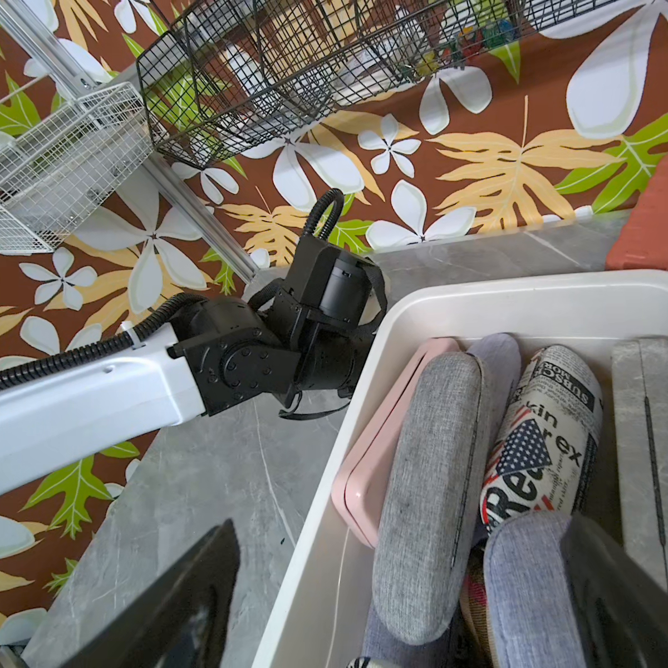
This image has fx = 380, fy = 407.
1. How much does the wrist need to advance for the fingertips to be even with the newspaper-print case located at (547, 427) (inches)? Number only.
5.1
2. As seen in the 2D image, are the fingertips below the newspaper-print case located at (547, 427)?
yes
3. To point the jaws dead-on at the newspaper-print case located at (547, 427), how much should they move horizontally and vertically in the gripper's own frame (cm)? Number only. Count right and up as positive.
(9.9, -7.0)
